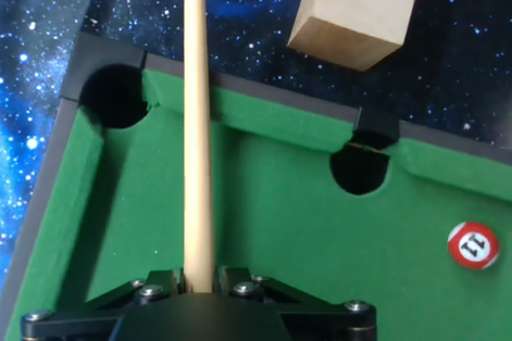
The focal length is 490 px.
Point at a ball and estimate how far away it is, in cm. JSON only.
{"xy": [473, 243], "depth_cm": 25.9}
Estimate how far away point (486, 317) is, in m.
0.28
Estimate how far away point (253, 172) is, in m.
0.28
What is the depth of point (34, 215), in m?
0.25
